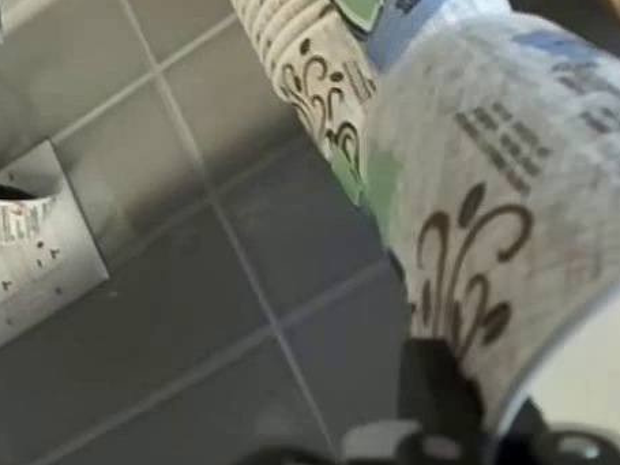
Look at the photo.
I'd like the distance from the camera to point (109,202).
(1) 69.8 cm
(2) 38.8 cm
1
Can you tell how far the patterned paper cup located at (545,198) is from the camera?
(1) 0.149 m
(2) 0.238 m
1
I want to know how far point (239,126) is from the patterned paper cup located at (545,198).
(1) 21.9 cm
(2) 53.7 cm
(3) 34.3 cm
2
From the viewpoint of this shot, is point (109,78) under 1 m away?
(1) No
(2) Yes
2
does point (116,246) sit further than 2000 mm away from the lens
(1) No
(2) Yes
1
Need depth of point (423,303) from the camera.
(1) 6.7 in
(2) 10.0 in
1
